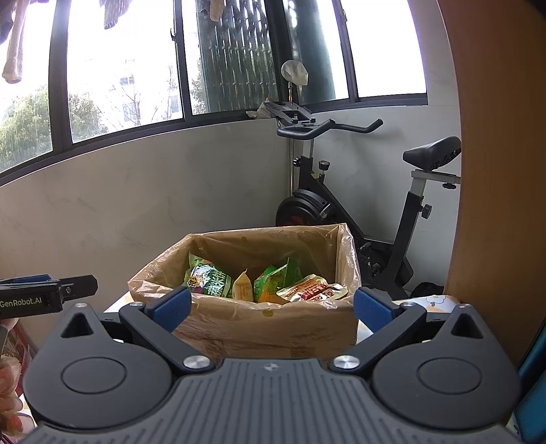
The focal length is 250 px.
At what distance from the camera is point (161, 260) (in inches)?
15.47

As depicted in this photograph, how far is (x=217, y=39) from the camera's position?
1.44 meters

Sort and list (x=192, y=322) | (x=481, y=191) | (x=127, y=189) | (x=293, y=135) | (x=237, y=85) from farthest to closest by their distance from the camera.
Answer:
(x=237, y=85) > (x=127, y=189) > (x=293, y=135) > (x=481, y=191) > (x=192, y=322)

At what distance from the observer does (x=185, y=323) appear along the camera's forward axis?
29.5 centimetres

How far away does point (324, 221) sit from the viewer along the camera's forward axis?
1.24 metres

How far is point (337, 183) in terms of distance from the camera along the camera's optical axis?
1.50m

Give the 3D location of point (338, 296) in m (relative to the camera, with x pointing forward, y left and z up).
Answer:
(0.267, -0.076, -0.079)

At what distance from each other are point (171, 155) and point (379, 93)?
121.0cm

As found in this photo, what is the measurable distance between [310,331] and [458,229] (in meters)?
0.47

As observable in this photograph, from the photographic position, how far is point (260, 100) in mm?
1684

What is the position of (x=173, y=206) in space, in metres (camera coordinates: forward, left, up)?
(1.277, 0.512, 0.102)

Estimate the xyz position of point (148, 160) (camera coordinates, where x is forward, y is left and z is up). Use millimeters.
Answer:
(1156, 616, 328)

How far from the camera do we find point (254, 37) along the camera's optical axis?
158.9cm

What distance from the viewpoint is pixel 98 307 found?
43.27 inches

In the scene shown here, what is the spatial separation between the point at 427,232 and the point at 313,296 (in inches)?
41.50

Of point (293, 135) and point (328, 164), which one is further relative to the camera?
point (328, 164)

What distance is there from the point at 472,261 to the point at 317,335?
0.46m

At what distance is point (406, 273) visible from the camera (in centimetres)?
102.1

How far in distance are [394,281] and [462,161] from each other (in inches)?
28.59

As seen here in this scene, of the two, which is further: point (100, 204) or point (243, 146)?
point (243, 146)

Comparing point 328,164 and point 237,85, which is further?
point 237,85

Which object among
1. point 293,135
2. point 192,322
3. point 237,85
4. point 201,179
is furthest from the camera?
point 237,85

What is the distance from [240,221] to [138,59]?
1.20m
